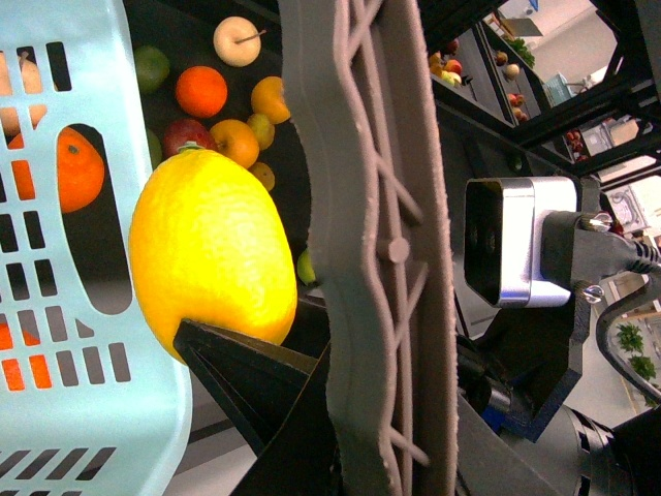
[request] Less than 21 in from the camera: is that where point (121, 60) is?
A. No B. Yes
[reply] B
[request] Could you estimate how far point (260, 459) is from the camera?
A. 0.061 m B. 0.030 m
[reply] A
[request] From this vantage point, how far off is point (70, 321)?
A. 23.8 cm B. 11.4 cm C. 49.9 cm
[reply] A
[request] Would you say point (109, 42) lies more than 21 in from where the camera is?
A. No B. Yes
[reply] A
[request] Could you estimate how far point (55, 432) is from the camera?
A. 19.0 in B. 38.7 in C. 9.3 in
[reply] C
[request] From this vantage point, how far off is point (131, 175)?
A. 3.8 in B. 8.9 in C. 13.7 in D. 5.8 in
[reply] B
